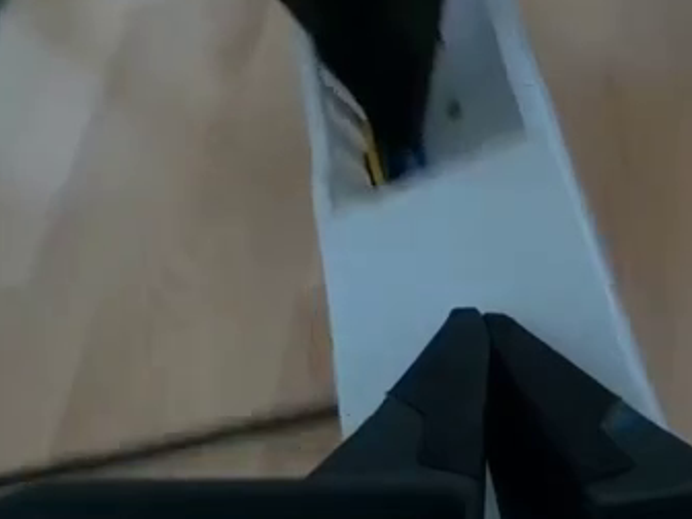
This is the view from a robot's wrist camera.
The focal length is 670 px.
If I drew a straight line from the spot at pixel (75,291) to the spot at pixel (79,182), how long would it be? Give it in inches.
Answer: 1.9 inches
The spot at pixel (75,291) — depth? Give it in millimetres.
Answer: 254 millimetres
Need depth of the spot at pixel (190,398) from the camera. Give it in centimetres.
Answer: 20.7 centimetres
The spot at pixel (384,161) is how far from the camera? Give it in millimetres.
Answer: 131 millimetres
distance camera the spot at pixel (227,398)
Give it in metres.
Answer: 0.200 metres
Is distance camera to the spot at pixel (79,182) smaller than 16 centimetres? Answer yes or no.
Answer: no
